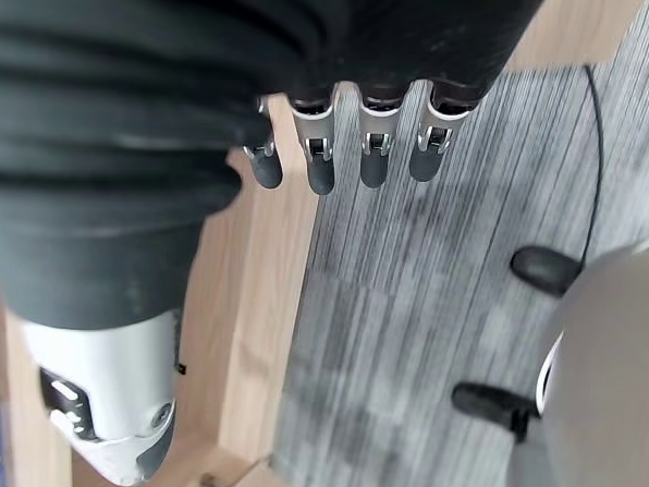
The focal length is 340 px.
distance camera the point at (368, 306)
about 67.5 centimeters
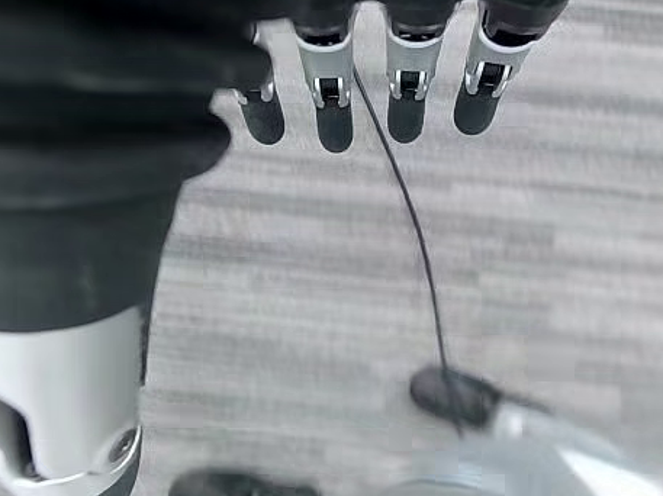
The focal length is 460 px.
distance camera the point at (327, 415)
about 58.2 centimeters
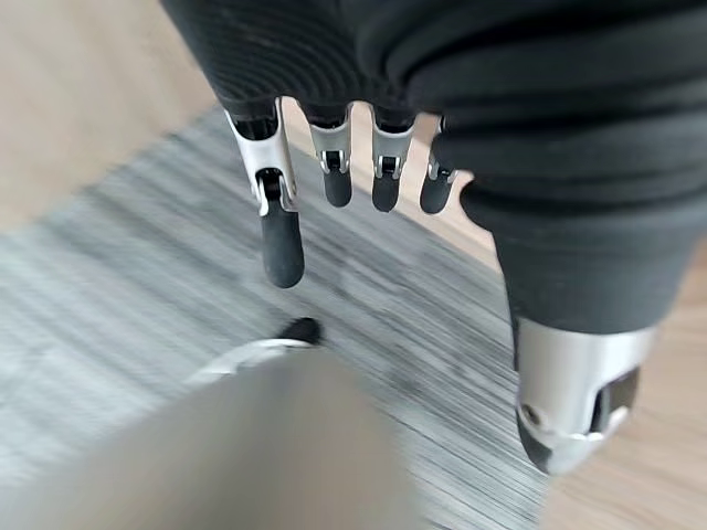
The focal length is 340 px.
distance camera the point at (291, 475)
about 12.8 centimeters
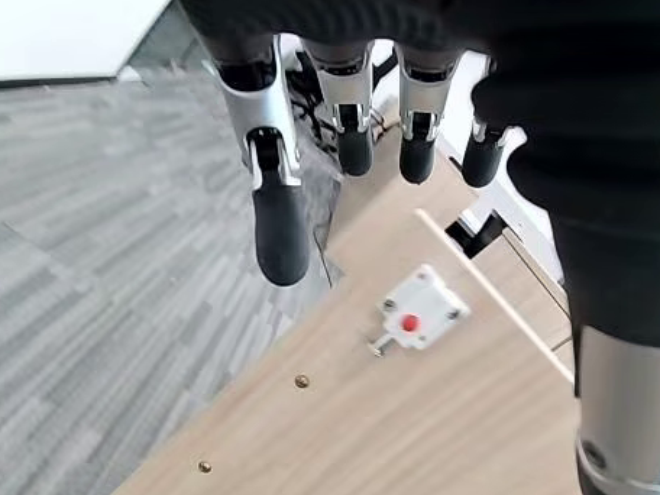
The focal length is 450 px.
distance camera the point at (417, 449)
about 22.9 centimeters
